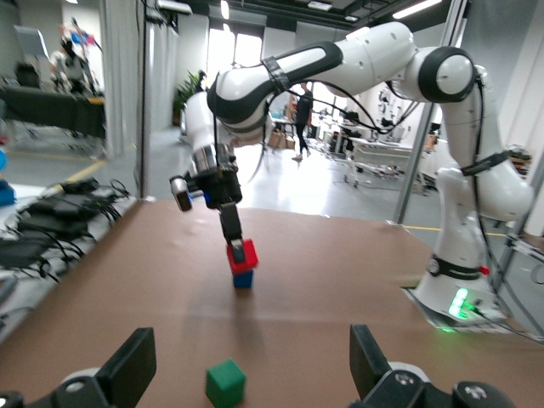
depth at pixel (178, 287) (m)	0.834
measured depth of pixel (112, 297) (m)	0.763
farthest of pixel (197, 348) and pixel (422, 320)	pixel (422, 320)
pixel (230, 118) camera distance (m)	0.580
